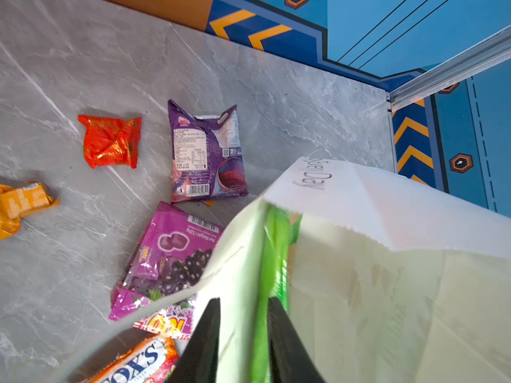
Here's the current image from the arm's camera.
<question>Turned upside down, would this picture show the purple shiny packet at (x=208, y=162) on the gripper's left?
A) no
B) yes</question>
<answer>A)</answer>
<question>Suppose something hits the purple shiny packet at (x=208, y=162) on the side opposite the small red packet at (x=112, y=134). Does the purple shiny packet at (x=208, y=162) move right or left in the image?
A) right
B) left</question>
<answer>B)</answer>
